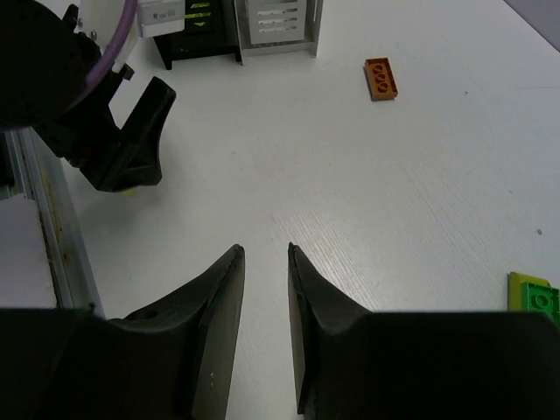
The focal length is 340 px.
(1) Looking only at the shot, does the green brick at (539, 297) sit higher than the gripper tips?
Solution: Nope.
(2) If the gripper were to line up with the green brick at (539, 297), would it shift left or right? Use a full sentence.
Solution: The side of the gripper that the green brick at (539, 297) is on is the right.
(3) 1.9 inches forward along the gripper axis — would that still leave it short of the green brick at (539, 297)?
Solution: yep
